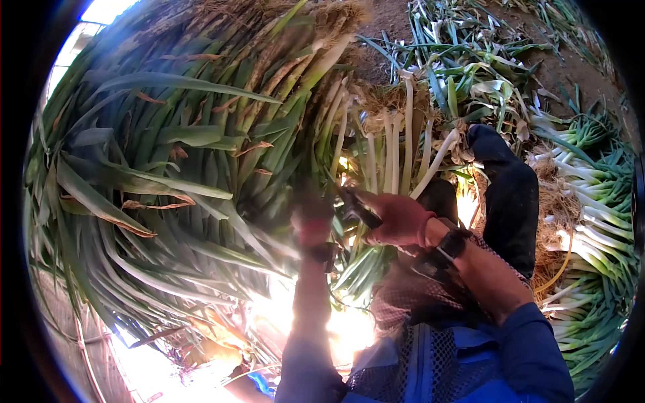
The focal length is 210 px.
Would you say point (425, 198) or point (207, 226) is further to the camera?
point (425, 198)

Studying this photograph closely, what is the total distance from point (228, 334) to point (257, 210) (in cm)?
130.4

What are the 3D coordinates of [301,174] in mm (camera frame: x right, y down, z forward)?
(-86, -73, 499)

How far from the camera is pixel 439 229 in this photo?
0.293 meters

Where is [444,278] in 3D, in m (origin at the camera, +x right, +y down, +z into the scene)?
(0.175, 0.120, 0.285)

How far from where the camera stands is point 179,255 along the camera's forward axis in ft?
0.954

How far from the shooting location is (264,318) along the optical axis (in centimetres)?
123.0

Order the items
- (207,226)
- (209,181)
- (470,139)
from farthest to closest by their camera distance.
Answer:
(470,139) → (207,226) → (209,181)

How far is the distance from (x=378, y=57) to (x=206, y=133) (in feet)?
2.920

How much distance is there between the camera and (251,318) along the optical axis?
47.87 inches

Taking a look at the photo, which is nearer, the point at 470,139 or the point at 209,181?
the point at 209,181

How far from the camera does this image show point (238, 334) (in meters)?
1.181

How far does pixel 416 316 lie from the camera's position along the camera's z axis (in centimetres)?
32.4

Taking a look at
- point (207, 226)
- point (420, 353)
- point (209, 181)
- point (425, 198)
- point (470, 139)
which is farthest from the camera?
point (470, 139)

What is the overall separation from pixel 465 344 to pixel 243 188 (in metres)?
0.519

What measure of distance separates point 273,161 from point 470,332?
19.68 inches

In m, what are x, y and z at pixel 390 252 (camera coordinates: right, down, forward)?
(0.138, 0.123, 0.509)

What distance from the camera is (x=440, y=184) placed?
1.380ft

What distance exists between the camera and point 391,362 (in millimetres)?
231

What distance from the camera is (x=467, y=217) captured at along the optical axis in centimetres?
68.3

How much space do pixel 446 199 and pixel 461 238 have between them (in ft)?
0.612

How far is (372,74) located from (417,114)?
49.9 centimetres
